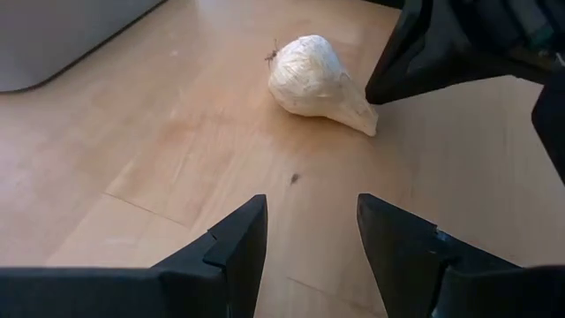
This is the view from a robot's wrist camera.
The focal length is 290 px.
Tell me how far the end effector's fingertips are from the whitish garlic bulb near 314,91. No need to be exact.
6 centimetres, roughly.

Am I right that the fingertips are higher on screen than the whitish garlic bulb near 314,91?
No.

